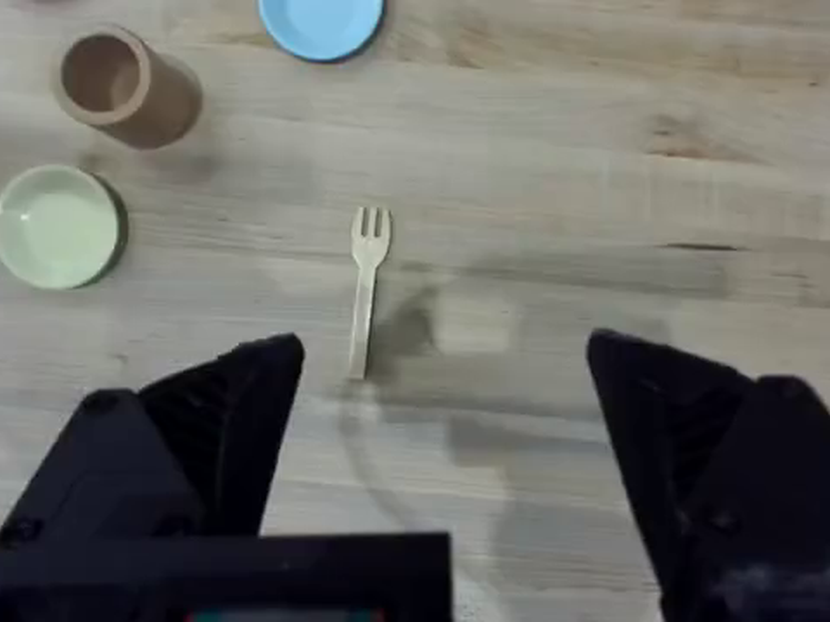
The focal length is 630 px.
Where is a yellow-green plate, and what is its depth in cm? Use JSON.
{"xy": [57, 218], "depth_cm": 40.9}
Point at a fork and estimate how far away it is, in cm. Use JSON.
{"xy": [372, 216], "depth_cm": 41.1}
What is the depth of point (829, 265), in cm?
41.4
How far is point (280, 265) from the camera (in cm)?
41.4
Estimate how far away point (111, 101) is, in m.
0.40
